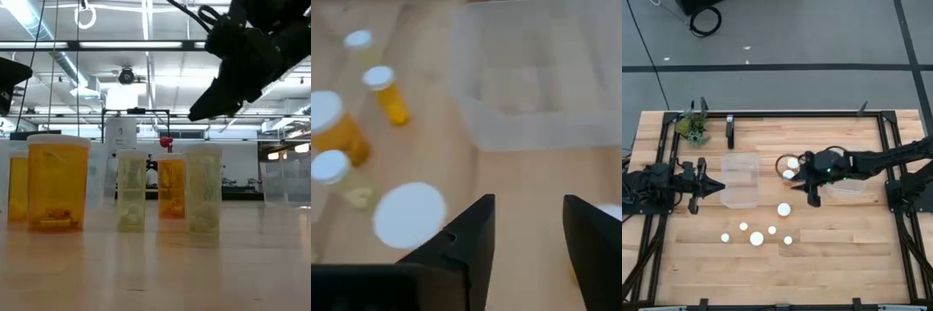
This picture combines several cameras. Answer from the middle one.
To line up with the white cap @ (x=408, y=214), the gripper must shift left.
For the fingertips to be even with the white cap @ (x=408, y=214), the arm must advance 6 cm.
